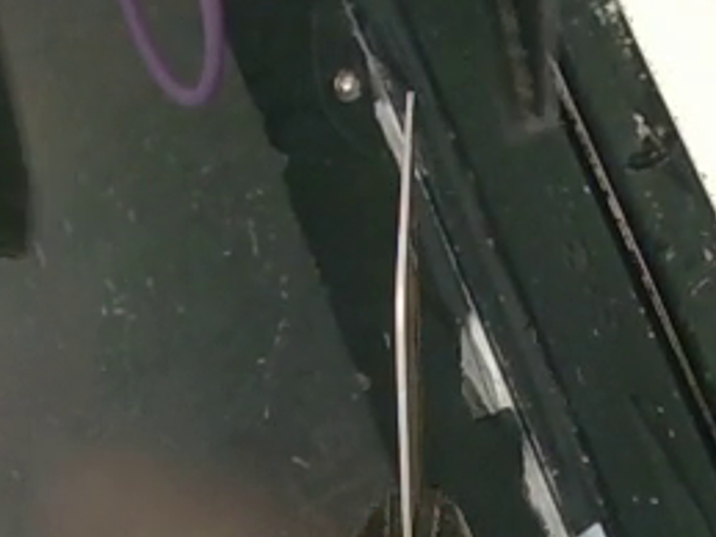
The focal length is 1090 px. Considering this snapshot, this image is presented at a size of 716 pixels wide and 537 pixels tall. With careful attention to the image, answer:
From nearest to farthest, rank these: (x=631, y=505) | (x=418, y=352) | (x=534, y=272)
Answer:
(x=631, y=505)
(x=534, y=272)
(x=418, y=352)

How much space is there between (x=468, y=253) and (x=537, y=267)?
0.030m

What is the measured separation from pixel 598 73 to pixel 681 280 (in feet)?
0.264

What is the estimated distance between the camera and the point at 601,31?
1.265ft

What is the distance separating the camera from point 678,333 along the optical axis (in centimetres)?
36.2

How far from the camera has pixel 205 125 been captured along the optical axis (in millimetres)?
505

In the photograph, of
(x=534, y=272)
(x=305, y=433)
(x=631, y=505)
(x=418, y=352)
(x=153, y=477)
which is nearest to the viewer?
(x=631, y=505)

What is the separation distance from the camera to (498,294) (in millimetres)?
405

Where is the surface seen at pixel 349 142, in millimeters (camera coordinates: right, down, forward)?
(-2, -50, 452)

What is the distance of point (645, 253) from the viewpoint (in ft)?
1.221

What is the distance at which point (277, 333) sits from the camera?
474 mm

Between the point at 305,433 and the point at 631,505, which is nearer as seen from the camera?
the point at 631,505

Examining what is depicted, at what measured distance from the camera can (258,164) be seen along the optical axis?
0.484 m

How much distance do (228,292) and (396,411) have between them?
0.110 m

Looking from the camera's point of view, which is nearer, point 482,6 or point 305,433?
point 482,6

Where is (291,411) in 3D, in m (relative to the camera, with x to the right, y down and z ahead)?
(-0.028, 0.062, 0.468)

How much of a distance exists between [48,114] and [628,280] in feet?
1.091

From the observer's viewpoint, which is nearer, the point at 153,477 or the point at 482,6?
the point at 482,6

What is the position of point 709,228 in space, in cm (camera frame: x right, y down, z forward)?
(11.8, -1.4, 35.9)

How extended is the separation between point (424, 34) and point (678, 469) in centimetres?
19.2

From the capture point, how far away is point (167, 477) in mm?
517

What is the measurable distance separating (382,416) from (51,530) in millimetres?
230

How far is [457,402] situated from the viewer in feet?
1.357
